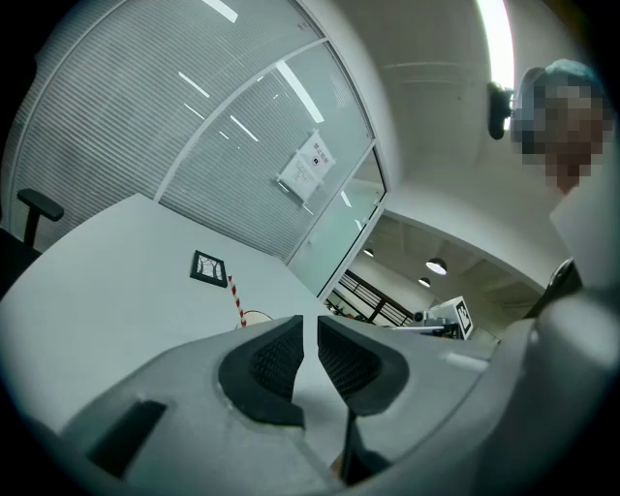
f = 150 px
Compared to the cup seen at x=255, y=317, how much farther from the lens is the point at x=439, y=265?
96 inches
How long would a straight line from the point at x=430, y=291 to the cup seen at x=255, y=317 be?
284 inches
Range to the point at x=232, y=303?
14 inches
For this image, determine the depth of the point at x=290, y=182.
39 inches
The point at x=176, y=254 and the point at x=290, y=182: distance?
33 inches
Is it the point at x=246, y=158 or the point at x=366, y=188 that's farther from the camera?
the point at x=366, y=188
